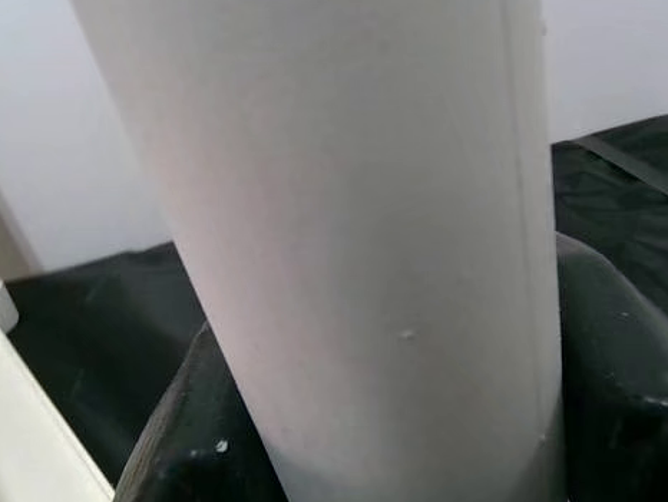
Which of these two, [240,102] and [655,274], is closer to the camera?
[240,102]

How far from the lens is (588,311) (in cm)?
6.3

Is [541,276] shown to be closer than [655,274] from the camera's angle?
Yes

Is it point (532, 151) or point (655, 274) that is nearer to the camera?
point (532, 151)

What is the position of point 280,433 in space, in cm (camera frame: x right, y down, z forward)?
(-0.5, 1.9, 6.1)

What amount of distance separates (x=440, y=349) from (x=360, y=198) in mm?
16

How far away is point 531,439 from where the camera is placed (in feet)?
0.197

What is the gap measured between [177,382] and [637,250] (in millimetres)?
453

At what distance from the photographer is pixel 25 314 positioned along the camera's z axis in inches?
21.46

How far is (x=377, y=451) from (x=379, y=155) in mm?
29

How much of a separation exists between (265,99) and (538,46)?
2.9 centimetres

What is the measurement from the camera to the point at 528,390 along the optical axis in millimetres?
58

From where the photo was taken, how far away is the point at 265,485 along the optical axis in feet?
0.207

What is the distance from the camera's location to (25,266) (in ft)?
2.064

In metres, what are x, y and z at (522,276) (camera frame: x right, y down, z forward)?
(0.018, 0.002, 0.055)

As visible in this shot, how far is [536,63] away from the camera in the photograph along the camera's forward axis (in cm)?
6.0

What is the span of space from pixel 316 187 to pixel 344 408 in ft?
0.069

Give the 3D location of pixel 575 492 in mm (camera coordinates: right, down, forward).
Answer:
(27, 27, 64)

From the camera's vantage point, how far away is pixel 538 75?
60mm

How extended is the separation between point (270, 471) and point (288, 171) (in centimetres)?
3.3

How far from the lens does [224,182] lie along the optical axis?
5.6 centimetres
